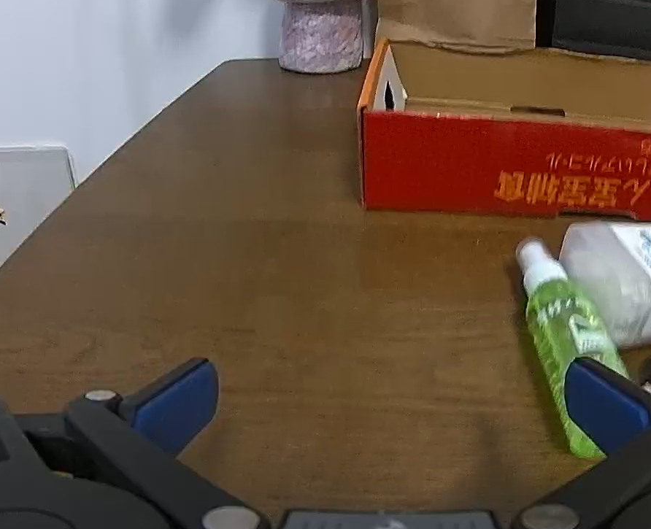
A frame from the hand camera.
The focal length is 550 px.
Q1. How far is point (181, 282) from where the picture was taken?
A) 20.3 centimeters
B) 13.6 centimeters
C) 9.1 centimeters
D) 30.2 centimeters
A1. D)

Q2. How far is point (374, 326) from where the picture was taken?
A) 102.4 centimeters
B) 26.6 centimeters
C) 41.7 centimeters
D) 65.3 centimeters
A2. B)

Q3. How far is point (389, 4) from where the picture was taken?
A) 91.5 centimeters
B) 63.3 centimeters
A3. B)

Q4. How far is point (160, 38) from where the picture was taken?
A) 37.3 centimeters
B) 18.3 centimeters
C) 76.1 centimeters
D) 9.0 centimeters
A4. C)

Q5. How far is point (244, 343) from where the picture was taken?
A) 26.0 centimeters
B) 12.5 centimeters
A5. A)

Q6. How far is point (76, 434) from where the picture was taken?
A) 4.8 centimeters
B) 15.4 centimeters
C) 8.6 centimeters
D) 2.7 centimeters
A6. C)

